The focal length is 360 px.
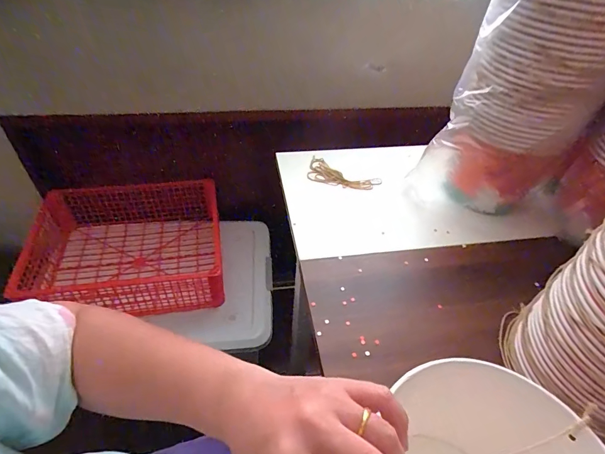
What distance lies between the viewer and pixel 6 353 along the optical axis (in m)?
0.24

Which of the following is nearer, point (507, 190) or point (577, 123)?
point (577, 123)

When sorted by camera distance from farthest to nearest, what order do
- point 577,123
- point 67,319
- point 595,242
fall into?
point 577,123 → point 595,242 → point 67,319

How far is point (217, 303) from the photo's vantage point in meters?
0.93

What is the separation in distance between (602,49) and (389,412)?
47.7cm

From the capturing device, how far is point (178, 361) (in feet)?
0.96

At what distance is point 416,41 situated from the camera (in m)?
0.95

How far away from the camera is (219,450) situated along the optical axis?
51.9cm

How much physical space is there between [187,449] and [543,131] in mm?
672

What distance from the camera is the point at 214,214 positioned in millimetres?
1091

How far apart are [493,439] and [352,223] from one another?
0.42 m

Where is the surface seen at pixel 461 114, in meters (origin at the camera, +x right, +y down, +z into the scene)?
(0.233, -0.164, 0.522)

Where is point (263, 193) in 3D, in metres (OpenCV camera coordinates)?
(-0.114, -0.097, 1.033)

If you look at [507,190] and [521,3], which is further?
[507,190]

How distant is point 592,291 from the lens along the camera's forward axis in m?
0.32

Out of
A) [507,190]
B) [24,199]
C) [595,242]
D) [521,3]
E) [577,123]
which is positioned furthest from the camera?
[24,199]

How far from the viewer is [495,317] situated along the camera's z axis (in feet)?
1.51

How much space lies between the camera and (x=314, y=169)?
2.226ft

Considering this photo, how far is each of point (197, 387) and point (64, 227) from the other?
3.207 ft

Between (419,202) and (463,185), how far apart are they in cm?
7.8

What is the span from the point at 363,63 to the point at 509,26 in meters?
0.55

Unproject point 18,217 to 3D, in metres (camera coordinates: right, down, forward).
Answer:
(-0.771, -0.026, 0.969)

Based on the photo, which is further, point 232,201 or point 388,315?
point 232,201
